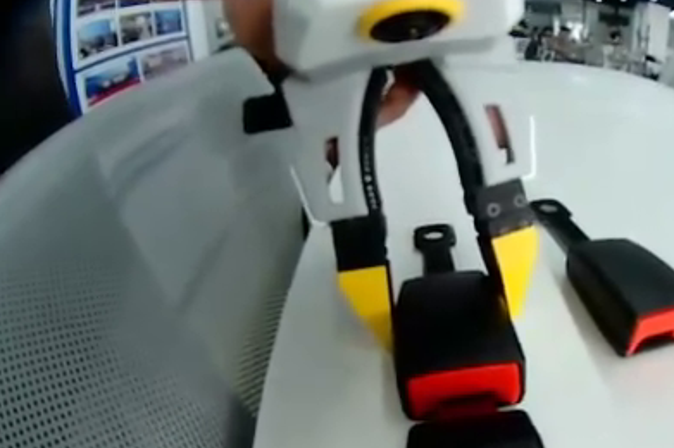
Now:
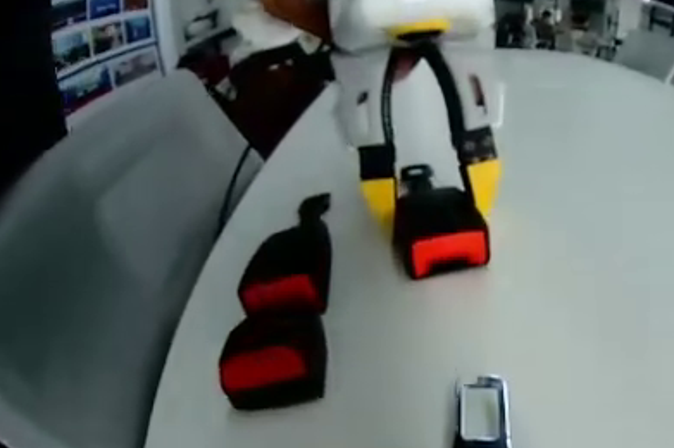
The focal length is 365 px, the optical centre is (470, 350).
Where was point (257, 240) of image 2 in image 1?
hidden
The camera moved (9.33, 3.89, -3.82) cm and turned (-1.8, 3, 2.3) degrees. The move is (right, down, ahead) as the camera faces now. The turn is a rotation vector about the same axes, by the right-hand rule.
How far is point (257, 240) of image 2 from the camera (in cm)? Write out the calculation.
Match in image 1: hidden, so can't triangulate
Estimated depth ~ 25.3 cm
